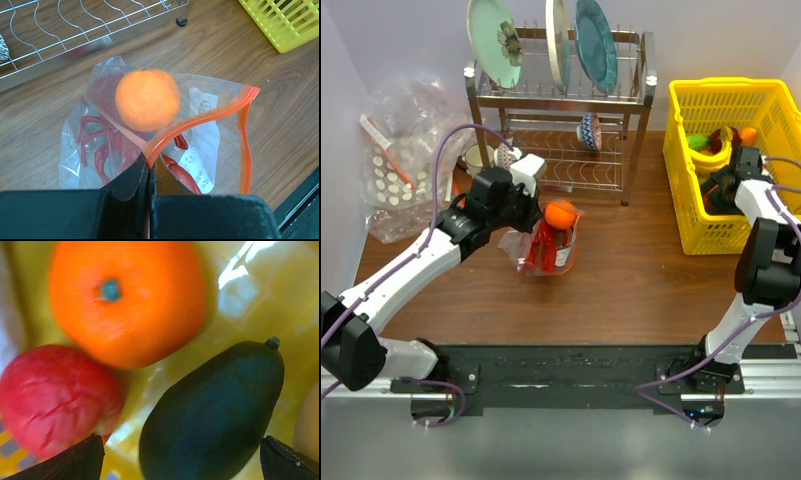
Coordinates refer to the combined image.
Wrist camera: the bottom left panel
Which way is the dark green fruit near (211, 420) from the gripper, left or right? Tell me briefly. Confirmed: right.
